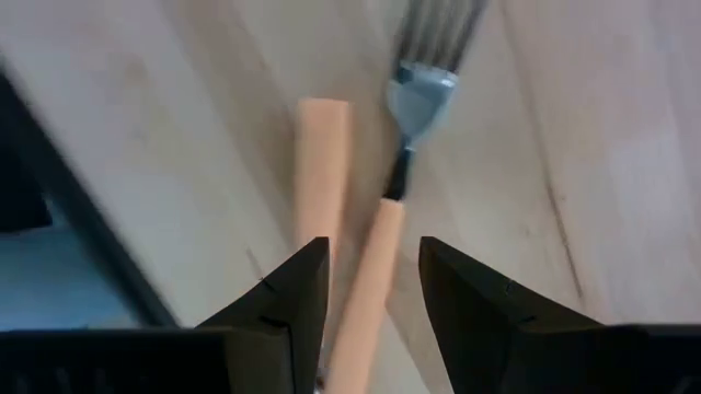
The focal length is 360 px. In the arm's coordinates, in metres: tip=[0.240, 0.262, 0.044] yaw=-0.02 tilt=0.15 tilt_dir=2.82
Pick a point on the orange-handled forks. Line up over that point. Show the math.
Orange-handled forks: at (372, 273)
Going straight down, the gripper lands at: (390, 212)
Offset right in the image ~ -0.006 m
Offset up in the image ~ -0.027 m
Image right, in the arm's axes = (cos(yaw), sin(yaw)) = (cos(-0.02), sin(-0.02)) = (1.000, -0.020)
Image up, in the arm's axes = (-sin(yaw), cos(yaw)) = (0.020, 1.000)
Move = offset right * image right + offset up * image up = -0.006 * (1.000, -0.020) + (-0.027) * (0.020, 1.000) = (-0.007, -0.027) m
Target = tip + move = (0.240, 0.262) + (-0.007, -0.027) = (0.233, 0.235) m
Distance to move = sqrt((-0.007)**2 + (-0.027)**2) = 0.028 m
Already lined up (within 0.02 m)? 0.028 >= 0.02, so no
